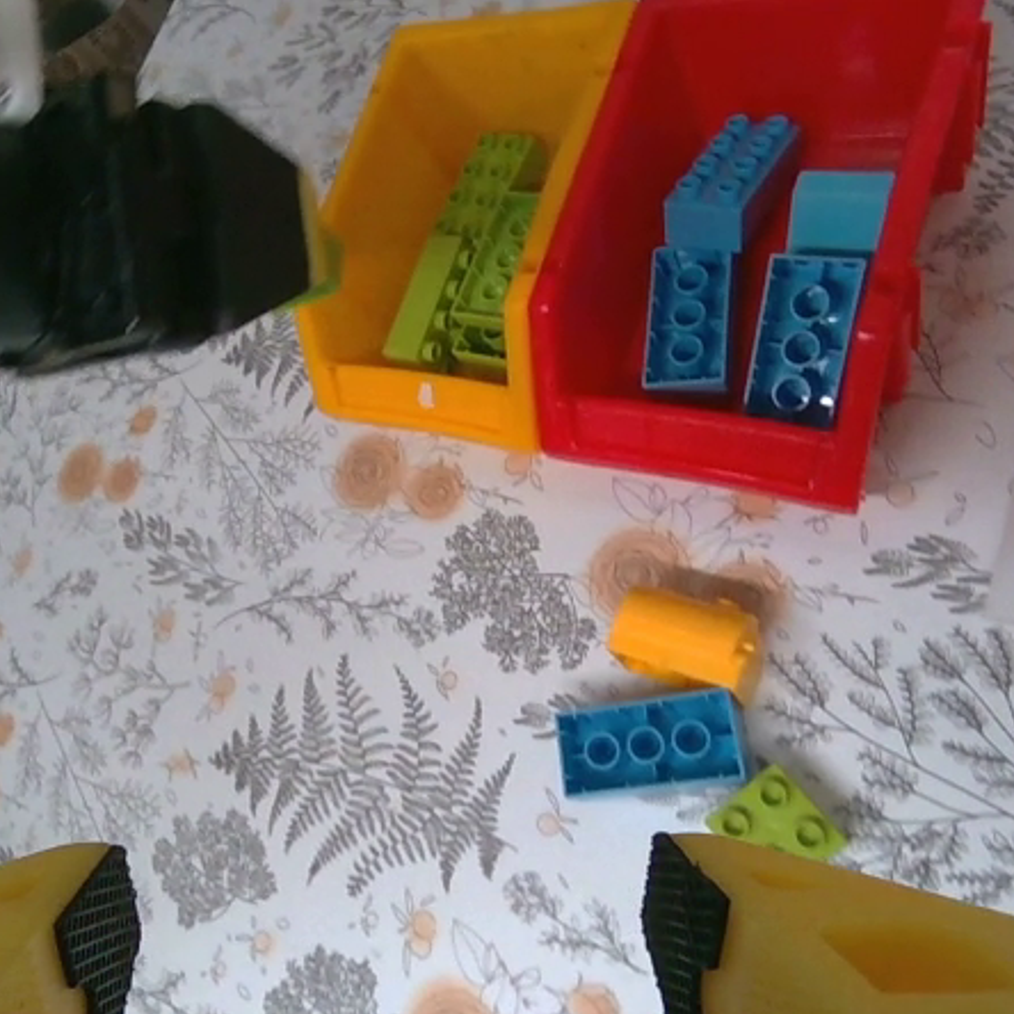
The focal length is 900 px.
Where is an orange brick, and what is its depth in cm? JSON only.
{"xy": [686, 640], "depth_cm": 30.9}
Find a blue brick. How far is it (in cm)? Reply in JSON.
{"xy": [649, 741], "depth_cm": 31.9}
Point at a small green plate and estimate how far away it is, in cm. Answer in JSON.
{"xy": [777, 811], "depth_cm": 29.1}
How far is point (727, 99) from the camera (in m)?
0.369
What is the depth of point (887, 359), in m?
0.274
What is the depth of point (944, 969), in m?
0.068
